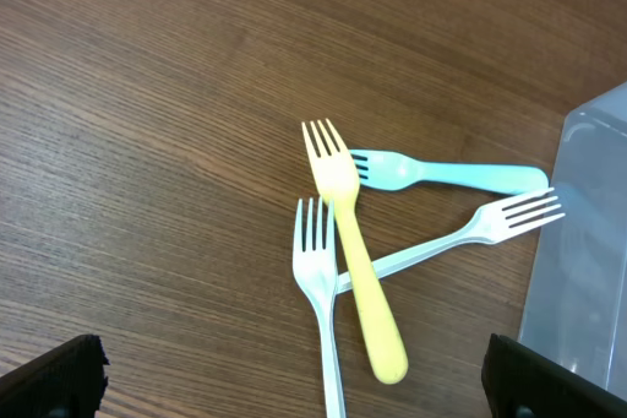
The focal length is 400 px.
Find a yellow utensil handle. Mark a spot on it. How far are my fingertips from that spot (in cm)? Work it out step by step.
Where the fingertips would meet: at (291, 355), depth ≈ 9.5 cm
Yellow utensil handle: at (386, 352), depth ≈ 22.6 cm
Forward = object depth - fingertip depth = 22.6 - 9.5 = 13.1 cm
Right of the fingertips ≈ 5.3 cm
Down from the fingertips ≈ 4.5 cm
Total distance = √(forward² + right² + down²) = √(13.1² + 5.3² + 4.5²) = 14.8 cm
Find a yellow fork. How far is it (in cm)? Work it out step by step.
Position in the image: (334, 171)
Edges: (320, 121), (395, 383)
Span in the image = √((395 - 320)² + (383 - 121)²) = 273 px
Real span ≈ 16.0 cm
Depth = focal length × real span / span in the image = 400 × 16.0 / 273 = 23.4 cm
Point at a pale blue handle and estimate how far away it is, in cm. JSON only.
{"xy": [503, 178], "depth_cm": 26.8}
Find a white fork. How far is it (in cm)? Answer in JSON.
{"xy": [500, 221], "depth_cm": 26.4}
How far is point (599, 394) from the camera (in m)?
0.065
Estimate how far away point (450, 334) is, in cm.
24.9
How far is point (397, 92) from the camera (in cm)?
27.2
